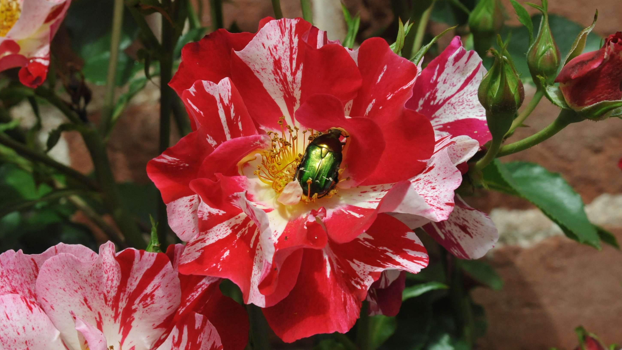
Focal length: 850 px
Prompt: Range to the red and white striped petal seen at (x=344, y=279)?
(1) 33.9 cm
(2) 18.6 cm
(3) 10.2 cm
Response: (2)

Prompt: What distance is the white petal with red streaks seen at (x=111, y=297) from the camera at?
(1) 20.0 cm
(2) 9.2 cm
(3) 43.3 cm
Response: (1)

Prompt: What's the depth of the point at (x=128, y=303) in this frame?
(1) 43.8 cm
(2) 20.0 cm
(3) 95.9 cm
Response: (2)

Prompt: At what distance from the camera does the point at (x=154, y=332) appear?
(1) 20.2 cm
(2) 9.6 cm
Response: (1)

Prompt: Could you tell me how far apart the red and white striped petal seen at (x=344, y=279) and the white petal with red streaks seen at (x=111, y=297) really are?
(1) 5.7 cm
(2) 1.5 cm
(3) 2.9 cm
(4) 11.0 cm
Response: (1)

